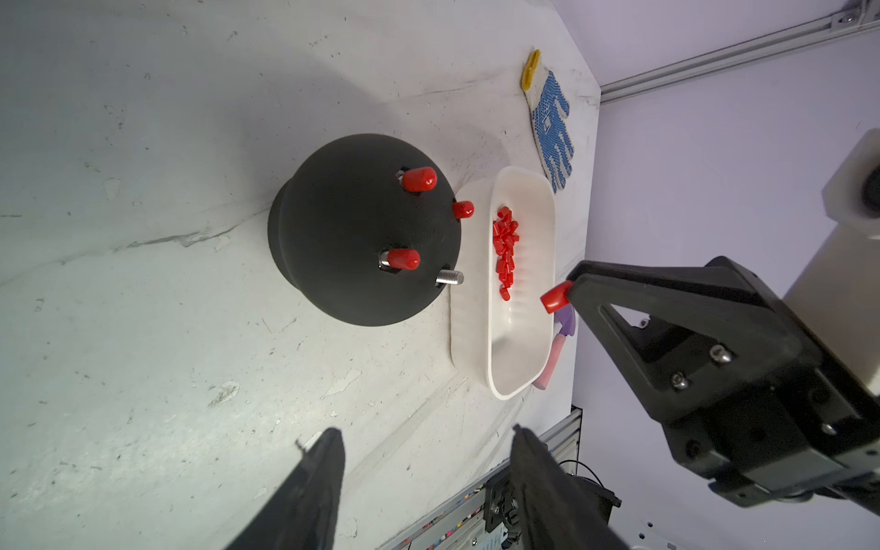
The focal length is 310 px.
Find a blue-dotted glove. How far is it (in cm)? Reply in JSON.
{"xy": [548, 104], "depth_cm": 51.1}
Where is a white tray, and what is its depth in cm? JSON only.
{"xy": [502, 333], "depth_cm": 46.1}
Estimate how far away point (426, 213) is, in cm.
17.0
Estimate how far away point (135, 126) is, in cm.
16.9
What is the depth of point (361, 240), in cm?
15.8
